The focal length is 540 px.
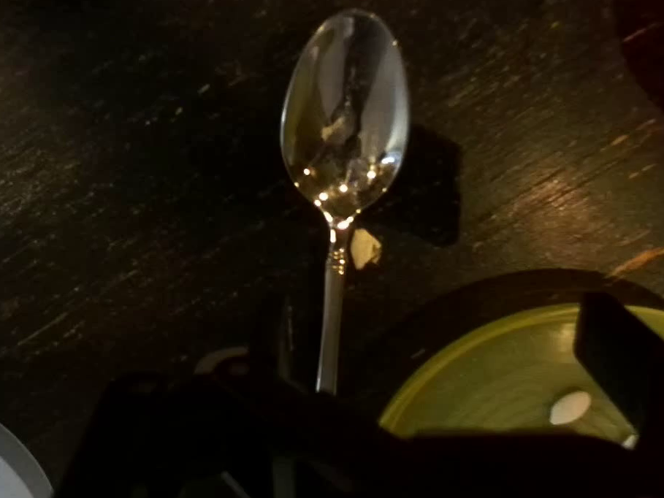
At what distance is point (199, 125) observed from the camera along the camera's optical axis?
0.191 m

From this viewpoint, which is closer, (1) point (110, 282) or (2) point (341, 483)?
(2) point (341, 483)

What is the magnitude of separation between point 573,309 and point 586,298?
57 mm

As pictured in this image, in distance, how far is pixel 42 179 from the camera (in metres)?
0.194

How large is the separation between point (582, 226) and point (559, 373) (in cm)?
6.4

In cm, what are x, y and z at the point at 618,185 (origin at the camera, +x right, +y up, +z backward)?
(10.9, 2.4, -20.4)

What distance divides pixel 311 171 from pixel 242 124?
3.0 cm

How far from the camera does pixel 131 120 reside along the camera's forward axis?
189mm

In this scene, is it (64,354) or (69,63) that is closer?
(69,63)

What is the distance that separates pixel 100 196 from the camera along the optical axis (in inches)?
7.77

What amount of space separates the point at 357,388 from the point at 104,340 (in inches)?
4.19

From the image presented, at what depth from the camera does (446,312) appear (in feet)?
0.720

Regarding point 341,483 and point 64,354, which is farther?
point 64,354

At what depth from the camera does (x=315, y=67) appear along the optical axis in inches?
6.89

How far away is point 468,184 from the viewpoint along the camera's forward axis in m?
0.202

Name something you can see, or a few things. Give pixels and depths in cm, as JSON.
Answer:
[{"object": "whitish grain", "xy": [570, 407], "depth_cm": 23.1}, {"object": "green bowl", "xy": [485, 371], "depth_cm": 22.4}, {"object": "shiny metal spoon", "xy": [346, 115], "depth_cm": 17.9}]

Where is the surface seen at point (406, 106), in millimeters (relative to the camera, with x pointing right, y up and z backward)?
(25, 48, -178)

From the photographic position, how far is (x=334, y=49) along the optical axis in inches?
6.80
